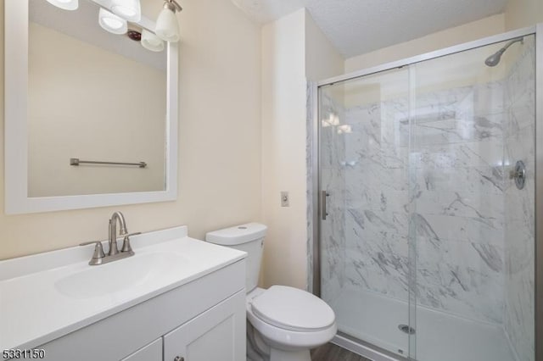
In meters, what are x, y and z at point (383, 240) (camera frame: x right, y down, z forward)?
(1.04, 0.55, 2.12)

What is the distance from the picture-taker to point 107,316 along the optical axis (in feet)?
1.94

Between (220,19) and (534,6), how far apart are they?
5.98 ft

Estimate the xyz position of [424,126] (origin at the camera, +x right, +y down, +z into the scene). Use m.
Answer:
(1.26, -0.44, 1.88)

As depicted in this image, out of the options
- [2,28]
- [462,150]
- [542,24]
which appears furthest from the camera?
[462,150]

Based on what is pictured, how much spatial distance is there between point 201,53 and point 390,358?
7.38ft

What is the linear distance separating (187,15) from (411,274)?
2.47m

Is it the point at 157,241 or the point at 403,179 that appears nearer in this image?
the point at 157,241

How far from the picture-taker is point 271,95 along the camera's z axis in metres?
1.84

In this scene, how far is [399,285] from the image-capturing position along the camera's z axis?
203 centimetres

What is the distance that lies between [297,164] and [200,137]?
73cm

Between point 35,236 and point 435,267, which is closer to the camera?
point 35,236

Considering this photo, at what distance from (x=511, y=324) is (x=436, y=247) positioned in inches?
23.3

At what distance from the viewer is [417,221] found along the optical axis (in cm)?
193

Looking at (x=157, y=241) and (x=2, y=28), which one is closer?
(x=2, y=28)

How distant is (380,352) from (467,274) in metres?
0.96

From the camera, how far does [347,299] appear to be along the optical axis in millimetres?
2039

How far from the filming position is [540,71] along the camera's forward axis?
116cm

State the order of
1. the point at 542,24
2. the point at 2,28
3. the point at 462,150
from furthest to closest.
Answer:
the point at 462,150
the point at 542,24
the point at 2,28

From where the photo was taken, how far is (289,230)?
176 cm

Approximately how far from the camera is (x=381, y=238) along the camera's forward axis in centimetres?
213

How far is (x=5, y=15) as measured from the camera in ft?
2.51

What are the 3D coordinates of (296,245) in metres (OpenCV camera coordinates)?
(0.19, 0.49, 1.73)
